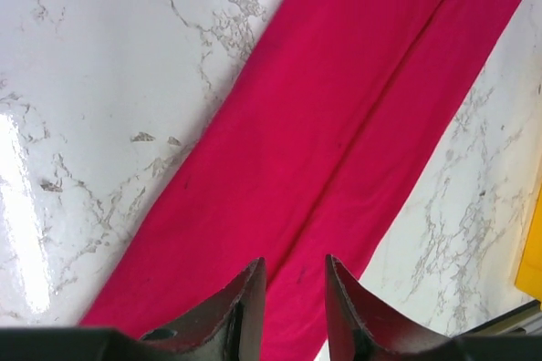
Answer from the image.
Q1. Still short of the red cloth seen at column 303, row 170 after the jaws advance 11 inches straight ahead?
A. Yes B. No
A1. B

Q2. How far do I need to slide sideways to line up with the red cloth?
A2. right: 0.3 inches

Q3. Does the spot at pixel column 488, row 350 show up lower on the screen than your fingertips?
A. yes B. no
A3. A

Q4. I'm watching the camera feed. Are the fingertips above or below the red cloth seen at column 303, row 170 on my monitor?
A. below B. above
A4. A

